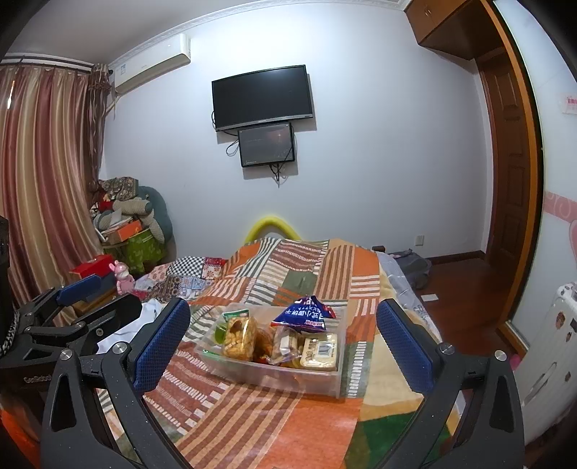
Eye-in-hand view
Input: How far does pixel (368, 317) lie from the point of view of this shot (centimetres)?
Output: about 52.3 cm
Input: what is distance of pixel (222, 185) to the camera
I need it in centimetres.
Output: about 167.9 cm
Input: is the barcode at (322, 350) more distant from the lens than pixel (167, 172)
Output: nope
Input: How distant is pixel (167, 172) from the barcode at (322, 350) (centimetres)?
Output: about 187.4 cm
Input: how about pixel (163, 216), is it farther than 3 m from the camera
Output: nope
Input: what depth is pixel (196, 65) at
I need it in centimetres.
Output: about 134.7 cm
